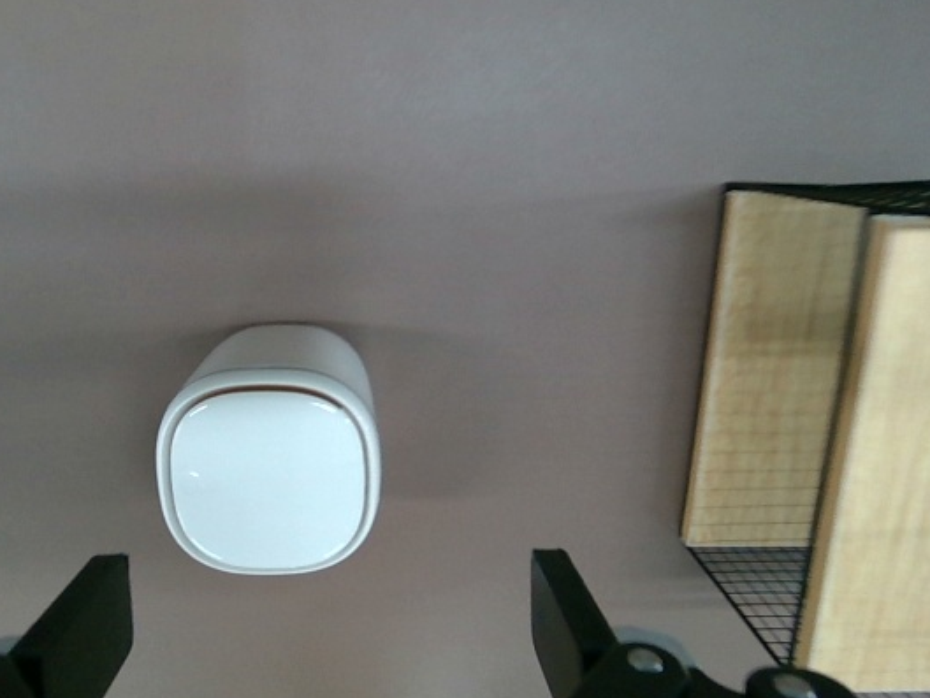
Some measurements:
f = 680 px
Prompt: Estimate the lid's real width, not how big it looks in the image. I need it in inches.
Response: 4.6 in

